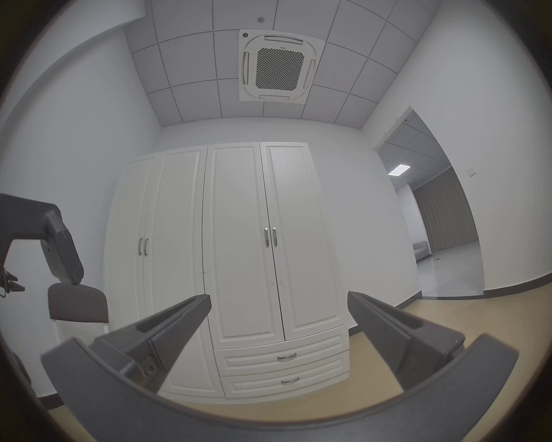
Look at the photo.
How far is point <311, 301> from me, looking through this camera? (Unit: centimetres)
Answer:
78.4 centimetres
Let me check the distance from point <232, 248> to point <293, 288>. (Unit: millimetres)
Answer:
415 millimetres
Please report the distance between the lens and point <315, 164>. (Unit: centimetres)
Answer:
176.6 centimetres
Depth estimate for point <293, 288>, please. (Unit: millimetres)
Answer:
793 millimetres
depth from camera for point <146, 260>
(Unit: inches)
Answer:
27.6 inches
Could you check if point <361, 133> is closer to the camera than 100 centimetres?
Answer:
no
